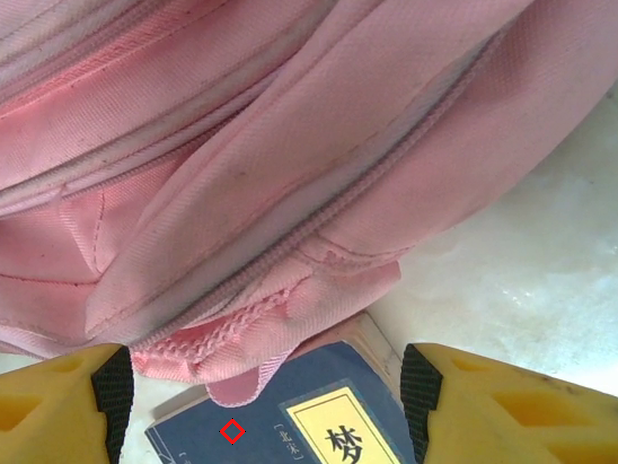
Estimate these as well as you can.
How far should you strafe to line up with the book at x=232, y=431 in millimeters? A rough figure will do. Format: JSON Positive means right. {"right_mm": -14}
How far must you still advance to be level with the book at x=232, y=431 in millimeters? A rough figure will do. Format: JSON {"answer_mm": 51}
